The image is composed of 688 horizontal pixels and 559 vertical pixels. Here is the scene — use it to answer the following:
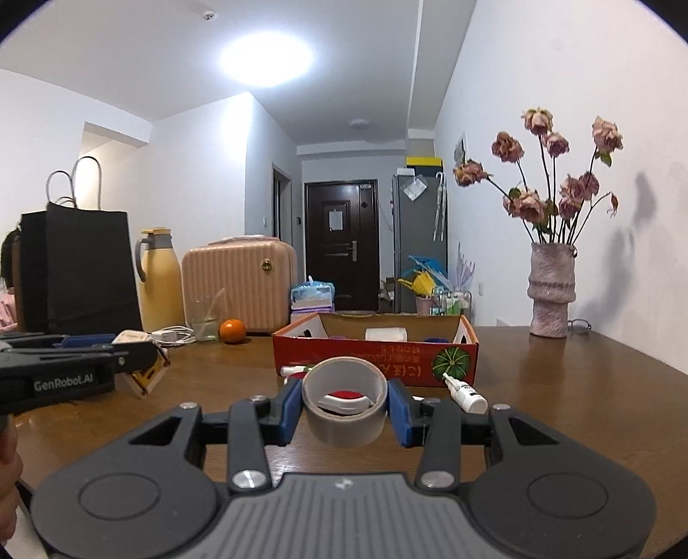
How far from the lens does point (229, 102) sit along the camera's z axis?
2.724 metres

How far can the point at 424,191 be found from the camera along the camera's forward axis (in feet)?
10.211

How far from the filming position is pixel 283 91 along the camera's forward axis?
2.765 meters

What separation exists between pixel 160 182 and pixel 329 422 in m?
3.791

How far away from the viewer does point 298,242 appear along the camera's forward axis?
4816 mm

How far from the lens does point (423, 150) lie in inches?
142.07

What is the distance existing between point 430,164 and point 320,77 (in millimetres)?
1479

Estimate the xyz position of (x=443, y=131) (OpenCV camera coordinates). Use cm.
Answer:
(99.9, -182.7, 279.3)

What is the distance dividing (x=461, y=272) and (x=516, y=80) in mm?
1705

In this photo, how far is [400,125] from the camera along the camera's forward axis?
12.347 feet

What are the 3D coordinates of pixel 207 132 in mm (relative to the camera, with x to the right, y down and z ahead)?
(-1475, -1894, 2800)

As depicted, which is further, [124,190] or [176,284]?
[124,190]

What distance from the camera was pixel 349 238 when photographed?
4971 mm

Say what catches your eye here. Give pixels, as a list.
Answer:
- grey tape roll (344, 405)

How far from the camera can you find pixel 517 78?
100.7cm

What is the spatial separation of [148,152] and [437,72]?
10.531 feet

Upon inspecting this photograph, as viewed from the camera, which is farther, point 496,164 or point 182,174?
point 182,174

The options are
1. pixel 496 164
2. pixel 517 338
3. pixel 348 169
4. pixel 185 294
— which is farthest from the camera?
pixel 348 169
